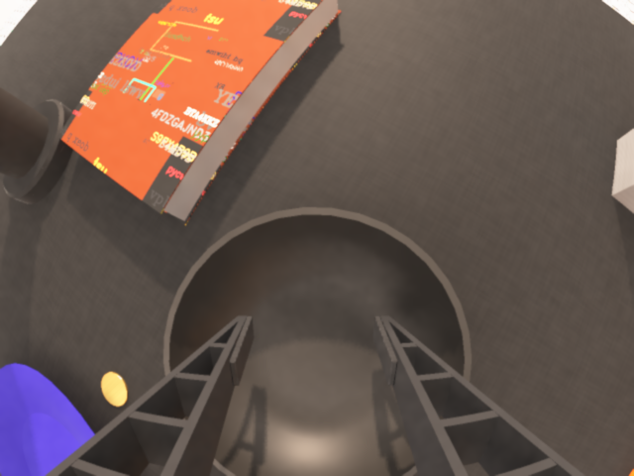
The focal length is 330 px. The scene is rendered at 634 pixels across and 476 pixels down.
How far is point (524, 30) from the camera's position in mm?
179

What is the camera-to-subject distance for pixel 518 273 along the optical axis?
15.0 centimetres

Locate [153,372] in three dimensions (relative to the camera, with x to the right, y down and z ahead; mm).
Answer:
(-94, 77, 160)

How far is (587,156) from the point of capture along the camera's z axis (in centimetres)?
15.6

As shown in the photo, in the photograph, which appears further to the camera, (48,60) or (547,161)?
(48,60)

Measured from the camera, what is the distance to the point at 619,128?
15.7cm

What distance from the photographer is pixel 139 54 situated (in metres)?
0.175

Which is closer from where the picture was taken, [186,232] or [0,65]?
[186,232]

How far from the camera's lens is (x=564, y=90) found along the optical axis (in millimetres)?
166

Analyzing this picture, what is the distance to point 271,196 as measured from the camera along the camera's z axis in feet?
0.563

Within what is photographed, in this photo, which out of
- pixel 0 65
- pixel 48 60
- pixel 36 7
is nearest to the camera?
pixel 48 60

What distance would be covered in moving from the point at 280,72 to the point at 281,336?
152 mm

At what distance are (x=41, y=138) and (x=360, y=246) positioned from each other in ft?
0.803

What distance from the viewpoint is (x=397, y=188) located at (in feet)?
0.542

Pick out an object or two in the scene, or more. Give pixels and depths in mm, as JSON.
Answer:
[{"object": "book", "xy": [190, 92], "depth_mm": 161}, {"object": "coin", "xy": [115, 389], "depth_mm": 158}, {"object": "bowl", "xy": [315, 339], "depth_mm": 151}]

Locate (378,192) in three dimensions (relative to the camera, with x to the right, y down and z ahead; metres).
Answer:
(0.032, -0.023, 0.166)

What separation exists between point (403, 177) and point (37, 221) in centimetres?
27.1

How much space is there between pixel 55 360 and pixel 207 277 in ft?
0.519
